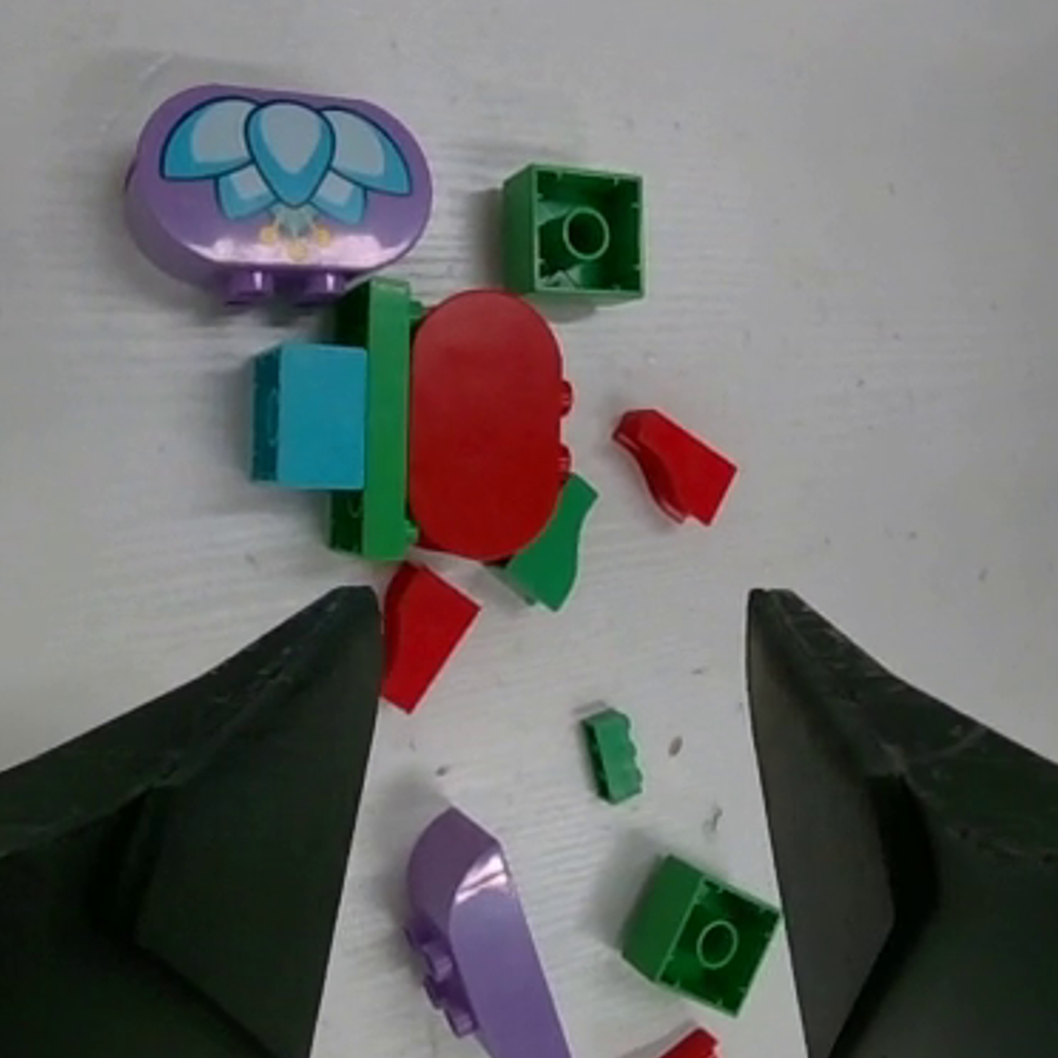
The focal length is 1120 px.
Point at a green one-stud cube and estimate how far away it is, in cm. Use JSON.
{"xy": [695, 937], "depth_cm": 30.4}
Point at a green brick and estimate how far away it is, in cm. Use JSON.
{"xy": [607, 729], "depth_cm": 30.5}
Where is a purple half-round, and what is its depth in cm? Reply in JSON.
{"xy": [260, 191], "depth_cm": 23.7}
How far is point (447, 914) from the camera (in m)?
0.263
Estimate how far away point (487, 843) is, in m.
0.268
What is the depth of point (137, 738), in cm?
9.4
